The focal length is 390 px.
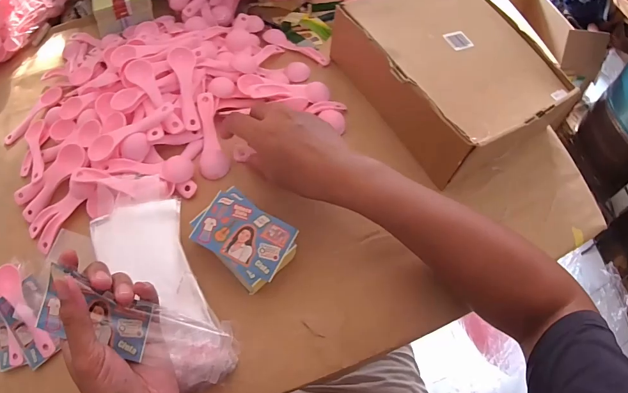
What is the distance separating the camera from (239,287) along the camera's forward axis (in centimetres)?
39.2

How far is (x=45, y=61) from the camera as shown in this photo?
0.518m

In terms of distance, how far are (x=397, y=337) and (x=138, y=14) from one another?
1.981 feet

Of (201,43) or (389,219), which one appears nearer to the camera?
(389,219)

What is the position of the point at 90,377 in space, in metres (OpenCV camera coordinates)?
(-0.153, 0.124, 0.218)

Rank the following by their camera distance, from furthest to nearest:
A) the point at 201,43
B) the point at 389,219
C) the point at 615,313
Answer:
the point at 615,313
the point at 201,43
the point at 389,219

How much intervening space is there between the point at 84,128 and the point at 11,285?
8.24 inches

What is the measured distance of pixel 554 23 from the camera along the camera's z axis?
168.4 cm

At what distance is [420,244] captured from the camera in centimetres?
35.4

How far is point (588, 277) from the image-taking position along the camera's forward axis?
1378 mm

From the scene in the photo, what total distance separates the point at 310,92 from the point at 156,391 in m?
0.394

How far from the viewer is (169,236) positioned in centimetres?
37.4

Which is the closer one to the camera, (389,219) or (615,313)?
(389,219)

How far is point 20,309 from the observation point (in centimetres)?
32.2

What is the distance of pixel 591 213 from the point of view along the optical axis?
0.472m

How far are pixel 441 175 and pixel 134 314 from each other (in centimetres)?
35.7

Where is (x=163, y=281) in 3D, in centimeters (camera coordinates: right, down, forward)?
(-14.4, 8.1, 35.2)

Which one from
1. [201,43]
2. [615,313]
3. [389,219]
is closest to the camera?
[389,219]

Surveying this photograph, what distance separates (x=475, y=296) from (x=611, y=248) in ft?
5.724

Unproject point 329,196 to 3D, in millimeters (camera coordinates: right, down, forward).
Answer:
(15, 0, 372)

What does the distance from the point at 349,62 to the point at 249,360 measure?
399mm

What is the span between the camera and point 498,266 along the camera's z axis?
32.0 centimetres
